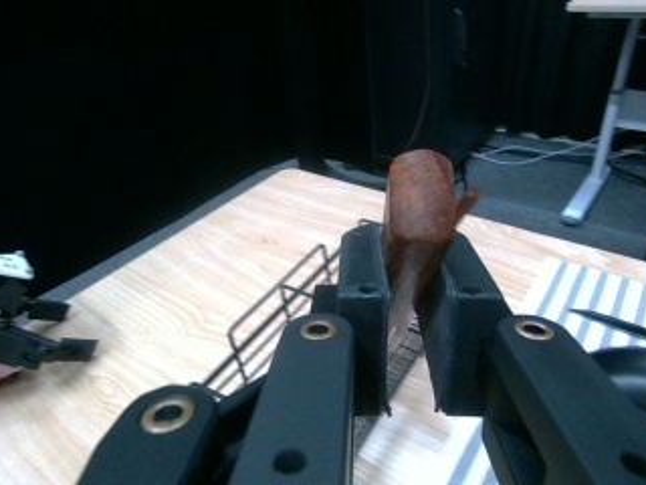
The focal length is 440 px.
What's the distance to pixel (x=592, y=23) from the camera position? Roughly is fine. Roughly 69 inches from the viewpoint.
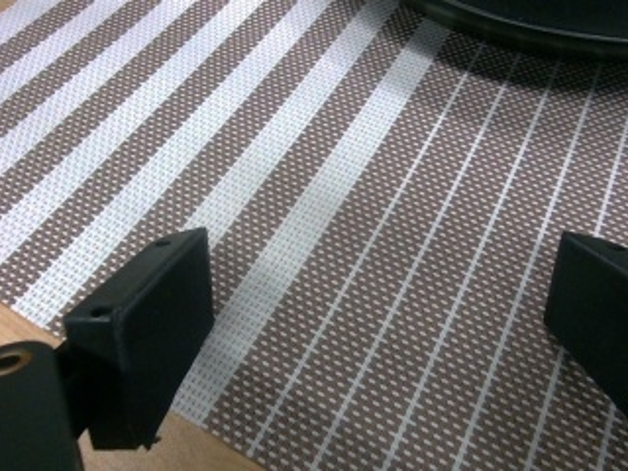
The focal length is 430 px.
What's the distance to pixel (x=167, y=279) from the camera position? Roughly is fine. Roughly 3 inches from the viewpoint.
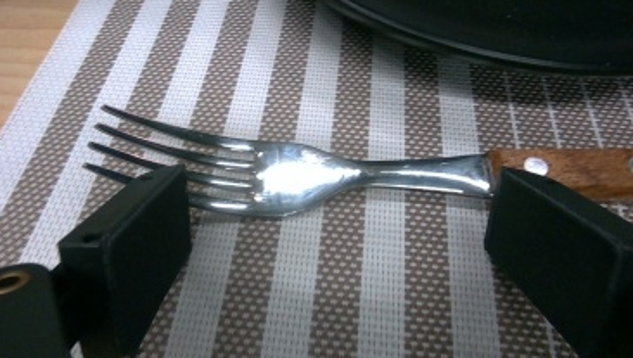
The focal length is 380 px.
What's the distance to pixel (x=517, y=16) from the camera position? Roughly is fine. Roughly 5 inches from the viewpoint.
